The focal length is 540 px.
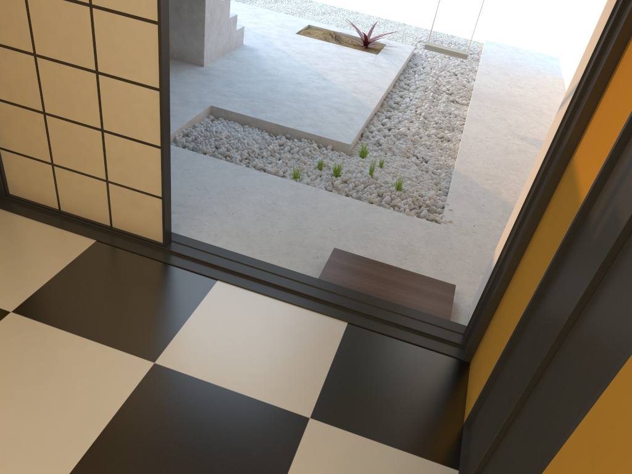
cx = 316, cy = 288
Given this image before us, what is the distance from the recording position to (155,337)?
2.29 m

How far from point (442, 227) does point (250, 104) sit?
6.66ft

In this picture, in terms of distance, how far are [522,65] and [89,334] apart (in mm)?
6947

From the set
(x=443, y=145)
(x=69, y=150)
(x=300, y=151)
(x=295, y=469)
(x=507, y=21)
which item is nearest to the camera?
(x=295, y=469)

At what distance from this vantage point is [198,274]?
8.72 ft

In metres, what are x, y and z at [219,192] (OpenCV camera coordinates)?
(-0.63, -0.62, 3.53)

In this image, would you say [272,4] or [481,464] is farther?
[272,4]

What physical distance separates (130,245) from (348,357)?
4.07 ft

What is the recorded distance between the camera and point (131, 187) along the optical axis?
8.56 feet

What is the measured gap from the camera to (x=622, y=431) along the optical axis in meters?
0.91

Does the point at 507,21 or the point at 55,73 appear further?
the point at 507,21

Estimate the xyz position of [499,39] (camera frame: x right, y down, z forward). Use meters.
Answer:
(3.80, -5.14, 11.27)

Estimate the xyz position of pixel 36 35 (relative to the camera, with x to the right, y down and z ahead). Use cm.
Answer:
(-117, -106, 229)

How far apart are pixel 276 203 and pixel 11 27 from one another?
66.9 inches

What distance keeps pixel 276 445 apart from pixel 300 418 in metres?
0.16

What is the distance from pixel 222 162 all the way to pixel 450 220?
1.64 m

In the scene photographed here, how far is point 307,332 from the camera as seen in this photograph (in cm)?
246

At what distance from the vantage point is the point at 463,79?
640 centimetres

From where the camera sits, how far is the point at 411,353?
2.47 m

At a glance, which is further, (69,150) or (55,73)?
(69,150)

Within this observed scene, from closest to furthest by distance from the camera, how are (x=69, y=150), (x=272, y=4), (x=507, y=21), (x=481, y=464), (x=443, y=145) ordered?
(x=481, y=464) → (x=69, y=150) → (x=443, y=145) → (x=272, y=4) → (x=507, y=21)

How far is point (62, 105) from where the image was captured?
96.7 inches

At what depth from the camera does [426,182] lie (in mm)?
4151
